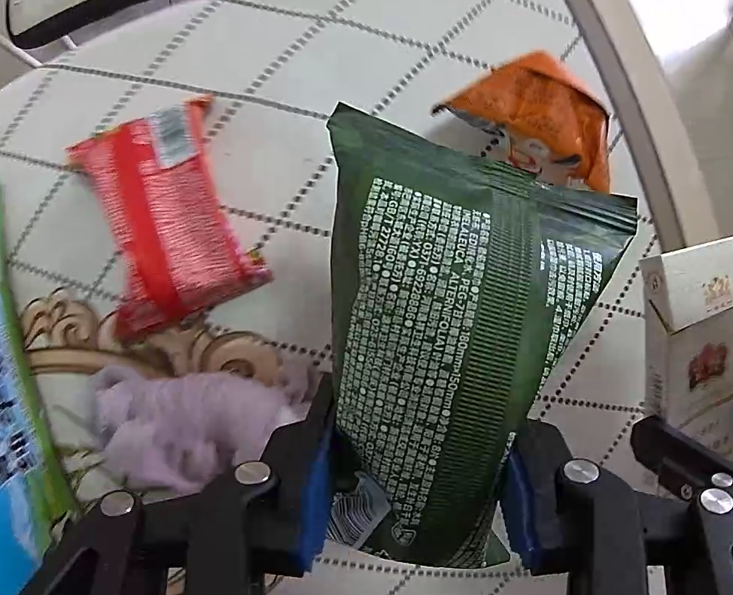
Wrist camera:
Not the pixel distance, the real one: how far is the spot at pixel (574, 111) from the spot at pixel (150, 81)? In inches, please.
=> approximately 9.1 inches
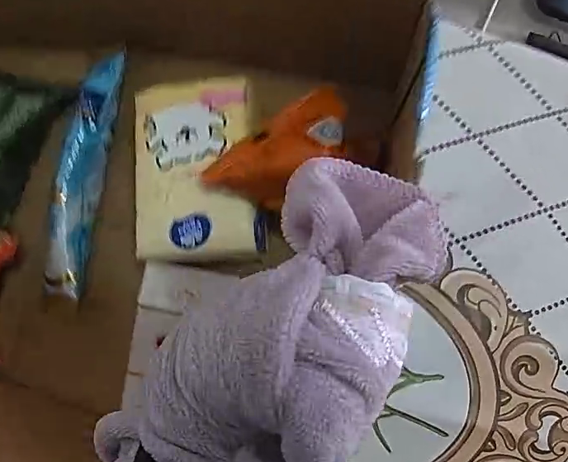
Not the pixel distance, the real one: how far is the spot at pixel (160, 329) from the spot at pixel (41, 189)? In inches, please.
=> approximately 5.2 inches
